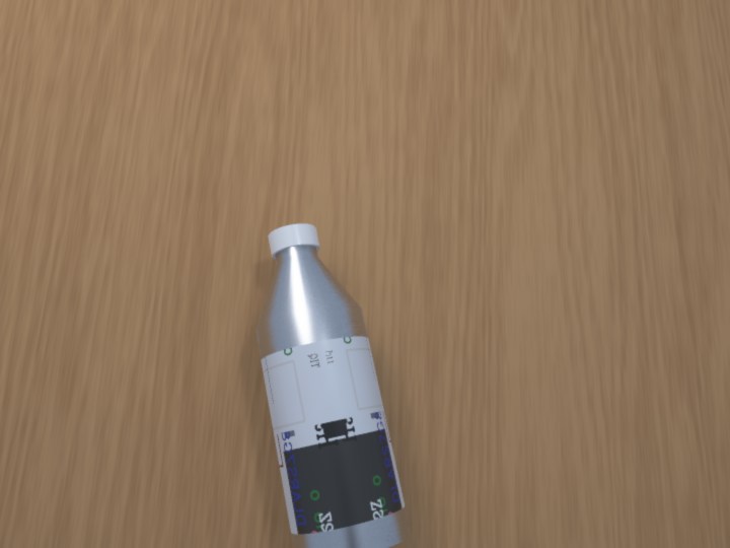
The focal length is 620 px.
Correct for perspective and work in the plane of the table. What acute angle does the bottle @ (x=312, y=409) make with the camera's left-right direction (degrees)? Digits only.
78
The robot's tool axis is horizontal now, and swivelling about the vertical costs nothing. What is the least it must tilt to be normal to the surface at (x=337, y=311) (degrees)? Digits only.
63
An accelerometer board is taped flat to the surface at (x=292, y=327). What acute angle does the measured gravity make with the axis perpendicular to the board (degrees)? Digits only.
21
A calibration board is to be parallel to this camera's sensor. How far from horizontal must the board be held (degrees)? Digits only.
17
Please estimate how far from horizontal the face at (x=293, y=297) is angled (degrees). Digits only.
32
